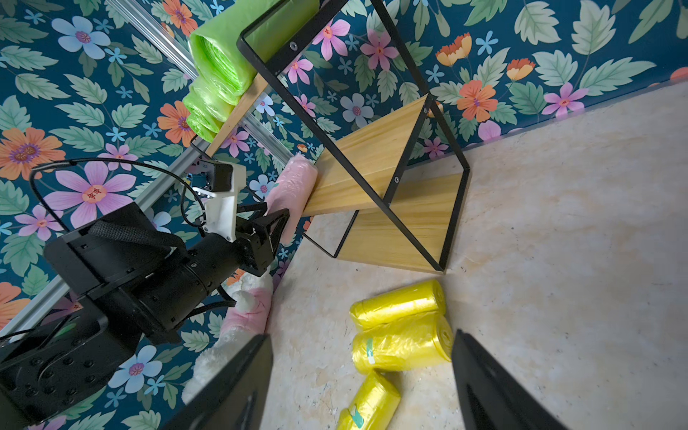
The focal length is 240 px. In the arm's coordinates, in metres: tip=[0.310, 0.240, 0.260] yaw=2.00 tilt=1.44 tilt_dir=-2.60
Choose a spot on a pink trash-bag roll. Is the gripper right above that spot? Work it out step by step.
Pink trash-bag roll: at (295, 184)
Spot straight below the gripper: below the image
Gap right in the image ~ -0.161 m
Gap up in the image ~ 0.319 m
Image right, in the arm's axes = (cos(yaw), sin(yaw)) = (cos(2.00), sin(2.00)) = (-0.416, 0.909)
Image up, in the arm's axes = (-sin(yaw), cos(yaw)) = (-0.909, -0.416)
Move = gap right * image right + gap up * image up = -0.161 * (-0.416, 0.909) + 0.319 * (-0.909, -0.416) = (-0.223, -0.279) m
New position = tip + move = (0.310, 0.240) + (-0.223, -0.279) = (0.087, -0.039) m
Length of the move = sqrt((-0.223)**2 + (-0.279)**2) = 0.357 m
Lined up (within 0.02 m)? 0.357 >= 0.02, so no
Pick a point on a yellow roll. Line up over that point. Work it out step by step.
Yellow roll: at (421, 297)
Spot straight below the gripper: below the image
Gap right in the image ~ -0.052 m
Gap up in the image ~ 0.151 m
Image right, in the arm's axes = (cos(yaw), sin(yaw)) = (cos(2.00), sin(2.00)) = (-0.416, 0.909)
Image up, in the arm's axes = (-sin(yaw), cos(yaw)) = (-0.909, -0.416)
Move = gap right * image right + gap up * image up = -0.052 * (-0.416, 0.909) + 0.151 * (-0.909, -0.416) = (-0.116, -0.110) m
New position = tip + move = (0.310, 0.240) + (-0.116, -0.110) = (0.194, 0.130) m
Length of the move = sqrt((-0.116)**2 + (-0.110)**2) = 0.160 m
Lined up already (within 0.02 m)? 0.160 >= 0.02, so no
